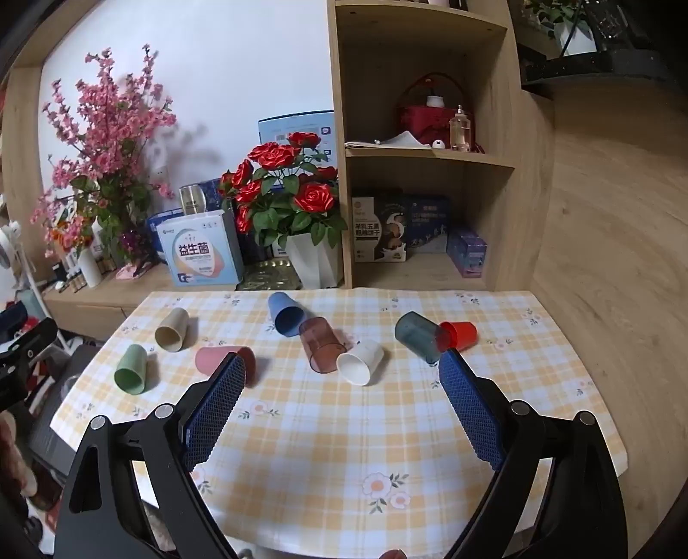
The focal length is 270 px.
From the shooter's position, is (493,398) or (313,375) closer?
(493,398)

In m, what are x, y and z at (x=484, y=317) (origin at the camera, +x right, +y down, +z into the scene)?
(0.340, 0.073, 0.558)

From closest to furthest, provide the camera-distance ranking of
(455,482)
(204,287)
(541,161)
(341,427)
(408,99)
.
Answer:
(455,482) → (341,427) → (541,161) → (408,99) → (204,287)

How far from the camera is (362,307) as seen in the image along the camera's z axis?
62.2cm

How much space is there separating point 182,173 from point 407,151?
2.969 feet

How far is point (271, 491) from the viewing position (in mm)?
269

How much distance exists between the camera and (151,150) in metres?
0.832

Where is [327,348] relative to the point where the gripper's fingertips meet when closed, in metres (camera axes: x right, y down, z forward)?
(-0.021, 0.067, 0.303)

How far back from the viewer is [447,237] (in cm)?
87.6

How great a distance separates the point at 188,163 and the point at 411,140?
852mm

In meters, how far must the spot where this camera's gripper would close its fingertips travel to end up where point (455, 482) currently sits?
0.301

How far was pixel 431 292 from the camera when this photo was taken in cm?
66.2

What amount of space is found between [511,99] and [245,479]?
35.08 inches

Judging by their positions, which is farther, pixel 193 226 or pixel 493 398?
pixel 193 226

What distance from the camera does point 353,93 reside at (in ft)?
2.268

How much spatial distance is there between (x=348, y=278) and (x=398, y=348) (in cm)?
24.0

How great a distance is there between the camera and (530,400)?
34.5 centimetres

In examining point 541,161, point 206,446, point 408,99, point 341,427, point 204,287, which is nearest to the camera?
point 206,446

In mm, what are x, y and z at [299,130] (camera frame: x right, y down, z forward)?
(-128, -488, 730)

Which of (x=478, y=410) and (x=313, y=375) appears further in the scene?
(x=313, y=375)

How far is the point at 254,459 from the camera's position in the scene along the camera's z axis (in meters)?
0.311

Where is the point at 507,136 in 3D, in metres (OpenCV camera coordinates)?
(0.408, -0.366, 0.478)

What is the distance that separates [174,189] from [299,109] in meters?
0.626

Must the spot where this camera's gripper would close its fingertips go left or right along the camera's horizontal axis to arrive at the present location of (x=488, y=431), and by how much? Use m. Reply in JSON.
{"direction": "right", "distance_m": 0.046}

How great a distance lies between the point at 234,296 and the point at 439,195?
73.9 cm

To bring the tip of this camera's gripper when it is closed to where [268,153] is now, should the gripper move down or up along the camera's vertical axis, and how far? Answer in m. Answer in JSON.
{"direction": "up", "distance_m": 0.306}

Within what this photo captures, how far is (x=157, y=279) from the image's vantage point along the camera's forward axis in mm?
899
